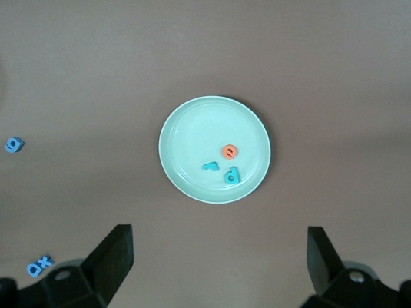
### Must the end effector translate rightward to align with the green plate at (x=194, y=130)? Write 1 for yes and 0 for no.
0

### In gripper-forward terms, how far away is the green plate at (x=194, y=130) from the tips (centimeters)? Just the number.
37.7

